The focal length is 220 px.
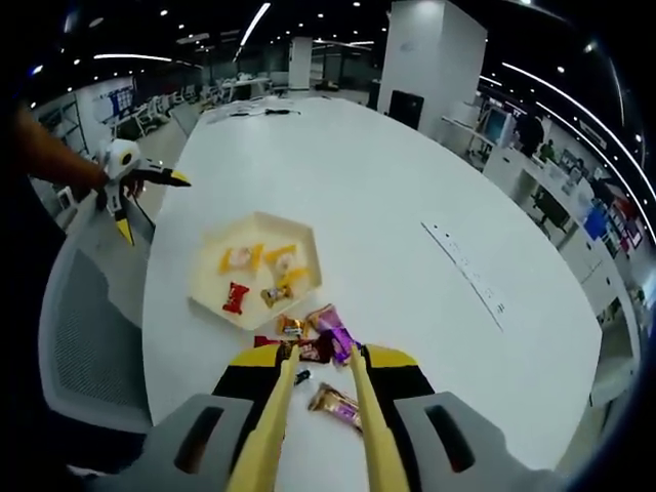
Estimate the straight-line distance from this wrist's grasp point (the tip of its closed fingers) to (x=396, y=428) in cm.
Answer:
8.2

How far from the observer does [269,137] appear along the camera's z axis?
73.5 centimetres

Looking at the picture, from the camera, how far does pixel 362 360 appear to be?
0.090 m

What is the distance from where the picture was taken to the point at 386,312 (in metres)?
0.303

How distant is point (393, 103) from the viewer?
215.0 cm

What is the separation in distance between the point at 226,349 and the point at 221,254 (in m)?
0.163

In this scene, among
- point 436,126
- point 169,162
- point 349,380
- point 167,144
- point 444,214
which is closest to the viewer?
point 349,380

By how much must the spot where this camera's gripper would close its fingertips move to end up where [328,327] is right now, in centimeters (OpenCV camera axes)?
(-0.6, 4.1, 13.6)

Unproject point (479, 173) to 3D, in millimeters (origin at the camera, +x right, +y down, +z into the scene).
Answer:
(692, -347, 741)

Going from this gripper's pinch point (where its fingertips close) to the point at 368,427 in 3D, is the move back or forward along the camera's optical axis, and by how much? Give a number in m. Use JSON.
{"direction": "back", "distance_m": 0.076}

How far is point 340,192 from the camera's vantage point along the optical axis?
0.499 metres

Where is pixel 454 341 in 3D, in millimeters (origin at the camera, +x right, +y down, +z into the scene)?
(201, 140, 270)

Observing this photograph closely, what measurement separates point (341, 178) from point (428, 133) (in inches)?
100.66

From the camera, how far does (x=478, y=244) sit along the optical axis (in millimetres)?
423

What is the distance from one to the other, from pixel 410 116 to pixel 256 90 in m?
4.034

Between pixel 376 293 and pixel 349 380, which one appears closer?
pixel 349 380

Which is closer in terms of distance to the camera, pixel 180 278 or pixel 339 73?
pixel 180 278

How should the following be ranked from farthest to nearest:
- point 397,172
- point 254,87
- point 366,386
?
point 254,87 > point 397,172 > point 366,386

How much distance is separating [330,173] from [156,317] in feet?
1.710

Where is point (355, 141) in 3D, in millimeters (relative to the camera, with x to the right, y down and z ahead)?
(119, -423, 756)

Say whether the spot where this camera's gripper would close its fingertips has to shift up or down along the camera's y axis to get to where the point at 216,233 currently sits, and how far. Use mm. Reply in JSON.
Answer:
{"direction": "up", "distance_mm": 87}

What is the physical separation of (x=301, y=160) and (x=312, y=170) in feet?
0.237

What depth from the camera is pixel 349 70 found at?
4128 mm

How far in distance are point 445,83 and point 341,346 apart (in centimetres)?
300.0

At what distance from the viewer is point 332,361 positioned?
0.249 m

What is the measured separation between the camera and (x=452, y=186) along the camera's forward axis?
1.985ft
